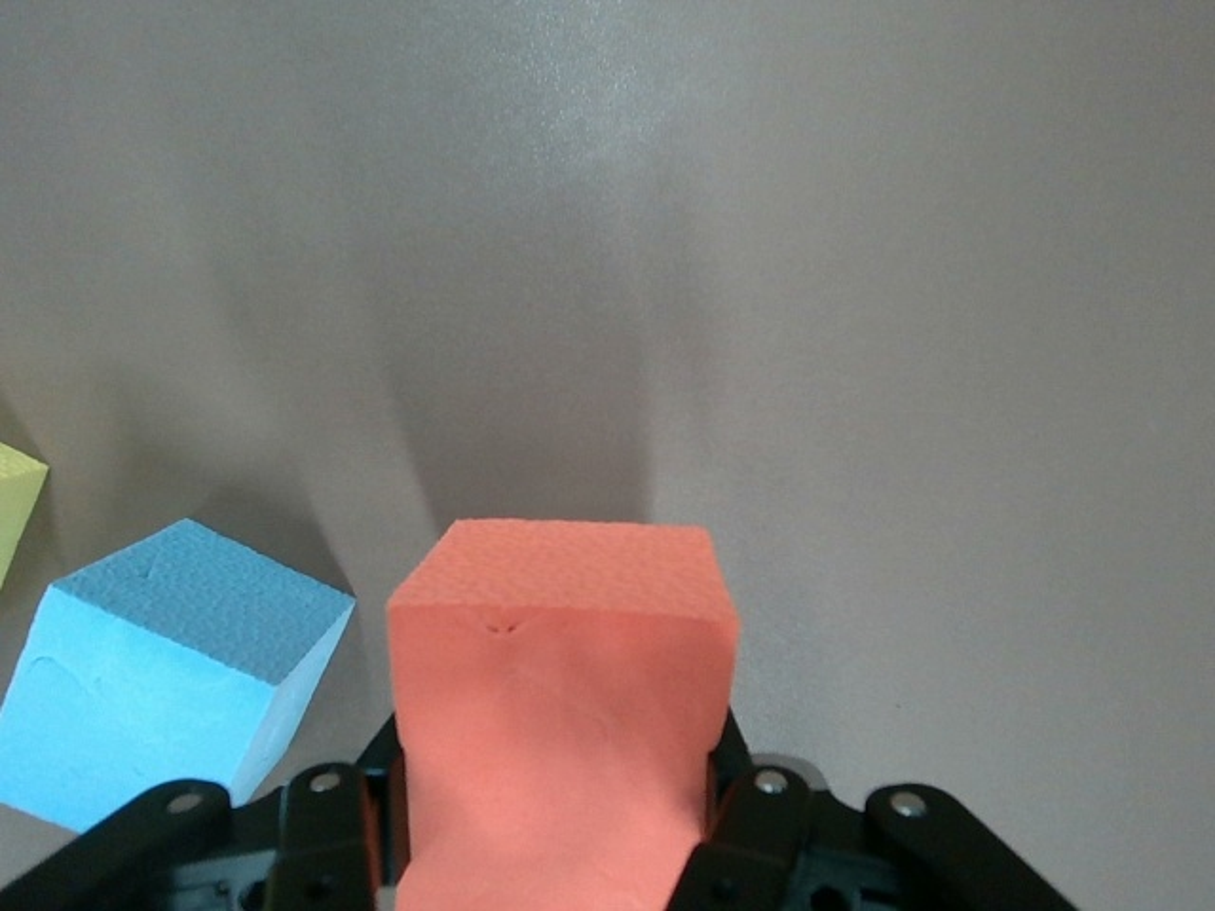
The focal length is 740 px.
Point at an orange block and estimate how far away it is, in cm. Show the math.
Pixel: (562, 650)
Endpoints: (397, 715), (724, 715)
Apparent span = 724 - 397 = 327 px
Real span ~ 5.5 cm
Depth = focal length * real span / apparent span = 740 * 5.5 / 327 = 12.4 cm
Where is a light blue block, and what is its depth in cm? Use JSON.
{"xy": [175, 659], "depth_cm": 17.8}
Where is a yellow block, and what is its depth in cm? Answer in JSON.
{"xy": [23, 475], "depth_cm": 21.9}
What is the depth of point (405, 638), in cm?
12.0
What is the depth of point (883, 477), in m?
0.230
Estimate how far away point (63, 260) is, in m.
0.217
